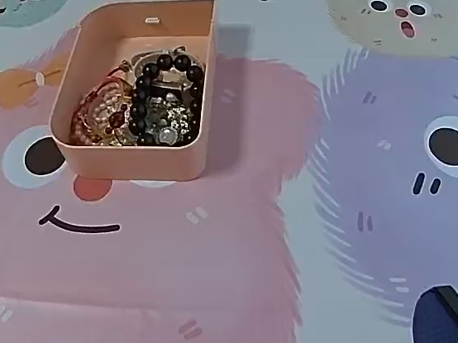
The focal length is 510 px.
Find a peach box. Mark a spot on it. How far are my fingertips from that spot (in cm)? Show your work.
Where the fingertips would meet: pixel (192, 279), depth ≈ 13.1 cm
Peach box: pixel (116, 31), depth ≈ 51.1 cm
Forward = object depth - fingertip depth = 51.1 - 13.1 = 38.0 cm
Right of the fingertips ≈ -8.0 cm
Down from the fingertips ≈ -15.3 cm
Straight-line distance = sqrt(forward^2 + right^2 + down^2) = sqrt(38.0^2 + (-8.0)^2 + (-15.3)^2) = 41.7 cm
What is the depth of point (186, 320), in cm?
34.4
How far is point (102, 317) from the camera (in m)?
0.351
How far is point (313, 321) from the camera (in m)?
0.332
